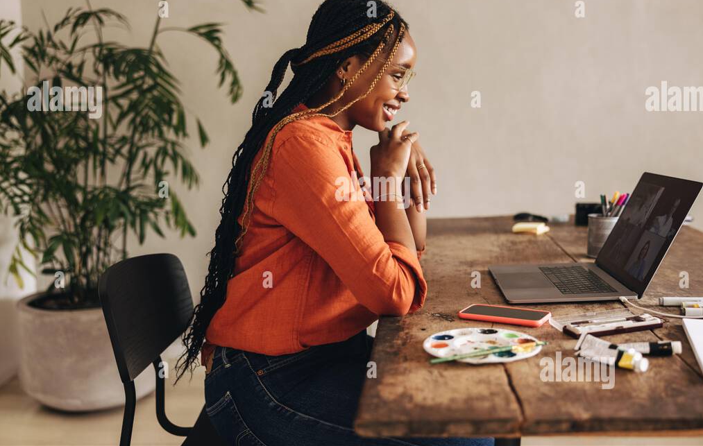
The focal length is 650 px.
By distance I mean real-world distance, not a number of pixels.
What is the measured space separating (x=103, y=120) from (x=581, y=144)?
2.19m

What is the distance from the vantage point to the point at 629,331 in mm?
1045

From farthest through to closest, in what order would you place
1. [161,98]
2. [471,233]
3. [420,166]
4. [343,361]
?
1. [161,98]
2. [471,233]
3. [420,166]
4. [343,361]

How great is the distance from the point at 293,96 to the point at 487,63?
1873mm

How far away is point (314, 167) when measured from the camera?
43.7 inches

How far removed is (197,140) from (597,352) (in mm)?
2510

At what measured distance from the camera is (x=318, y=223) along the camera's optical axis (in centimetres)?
109

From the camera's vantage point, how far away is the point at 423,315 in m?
1.18

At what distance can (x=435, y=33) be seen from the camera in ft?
9.75

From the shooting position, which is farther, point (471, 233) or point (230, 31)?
point (230, 31)

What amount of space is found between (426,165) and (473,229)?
611 mm

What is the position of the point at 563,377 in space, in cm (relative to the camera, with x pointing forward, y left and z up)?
(87, -29, -21)

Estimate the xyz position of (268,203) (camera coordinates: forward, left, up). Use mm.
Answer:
(1188, 151, 35)

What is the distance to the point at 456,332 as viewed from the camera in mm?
1057

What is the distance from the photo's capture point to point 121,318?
4.05 feet

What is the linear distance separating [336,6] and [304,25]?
5.85 ft

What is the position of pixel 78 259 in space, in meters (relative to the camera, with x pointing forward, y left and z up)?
(2.73, 1.13, -0.15)

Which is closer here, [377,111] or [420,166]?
[377,111]

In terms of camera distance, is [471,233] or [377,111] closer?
[377,111]

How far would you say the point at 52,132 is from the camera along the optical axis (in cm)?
263

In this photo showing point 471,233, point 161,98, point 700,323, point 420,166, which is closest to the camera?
point 700,323

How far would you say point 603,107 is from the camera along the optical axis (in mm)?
2953

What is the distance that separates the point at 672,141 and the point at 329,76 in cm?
224
